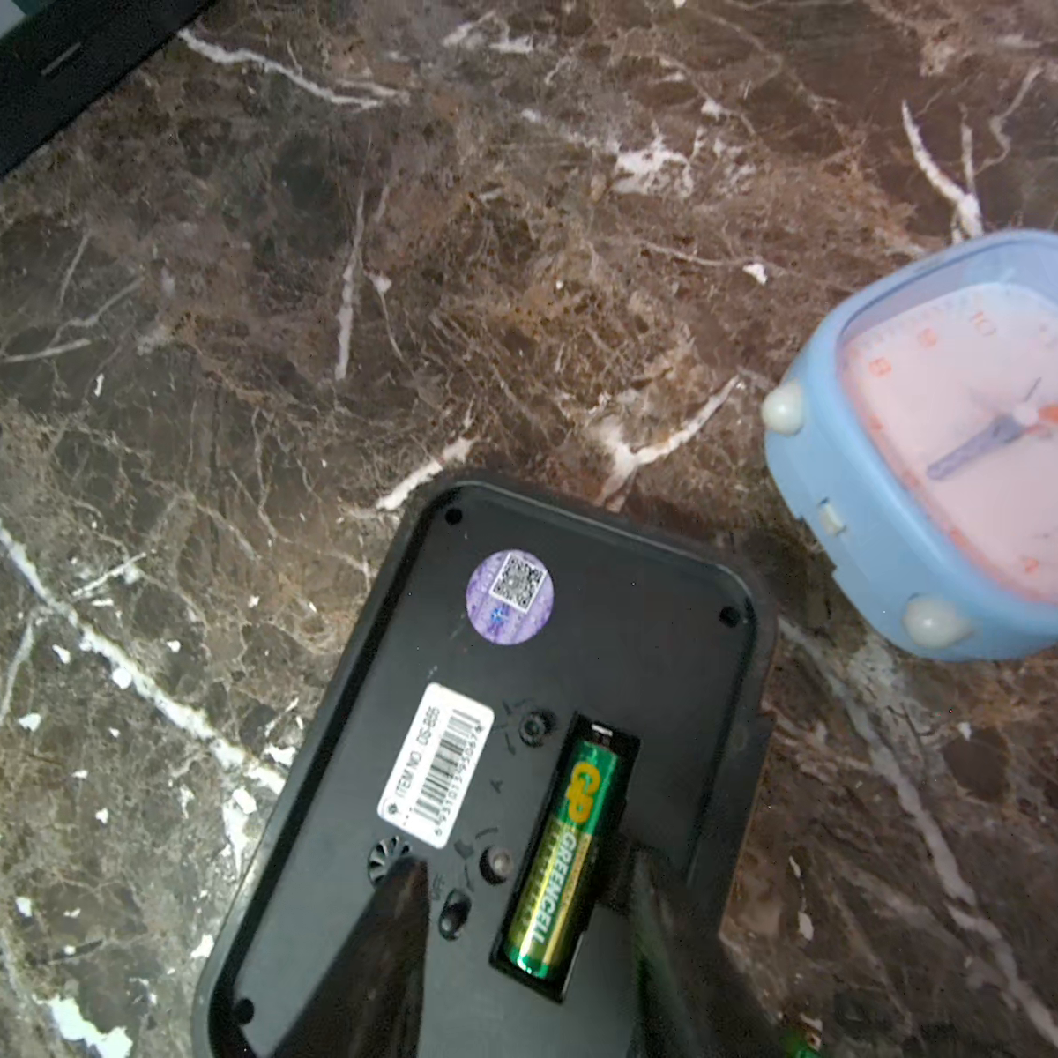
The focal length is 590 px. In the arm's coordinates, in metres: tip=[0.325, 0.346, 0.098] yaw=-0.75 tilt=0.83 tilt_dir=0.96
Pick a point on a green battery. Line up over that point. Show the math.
Green battery: pixel (564, 853)
Where the gripper would land: (556, 853)
Error right in the picture ≈ 0.001 m
Error up in the picture ≈ 0.000 m
Picture right, in the arm's axes = (cos(yaw), sin(yaw)) = (cos(-0.75), sin(-0.75)) = (0.732, -0.682)
Picture up, in the arm's axes = (-sin(yaw), cos(yaw)) = (0.682, 0.732)
Move = error right × picture right + error up × picture up = 0.001 × (0.732, -0.682) + 0.000 × (0.682, 0.732) = (0.001, -0.001) m
Target = tip + move = (0.325, 0.346) + (0.001, -0.001) = (0.326, 0.345) m
Length of the move = √(0.001² + (-0.001)²) = 0.001 m
Lined up already (within 0.02 m)? 0.001 < 0.02, so yes
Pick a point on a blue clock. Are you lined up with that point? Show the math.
Blue clock: pixel (1014, 438)
Where the gripper would land: (556, 853)
Error right in the picture ≈ 0.112 m
Error up in the picture ≈ 0.088 m
Picture right, in the arm's axes = (cos(yaw), sin(yaw)) = (cos(-0.75), sin(-0.75)) = (0.732, -0.682)
Picture up, in the arm's axes = (-sin(yaw), cos(yaw)) = (0.682, 0.732)
Move = error right × picture right + error up × picture up = 0.112 × (0.732, -0.682) + 0.088 × (0.682, 0.732) = (0.142, -0.012) m
Target = tip + move = (0.325, 0.346) + (0.142, -0.012) = (0.467, 0.334) m
Length of the move = √(0.142² + (-0.012)²) = 0.143 m
Lined up (within 0.02 m)? 0.143 ≥ 0.02, so no
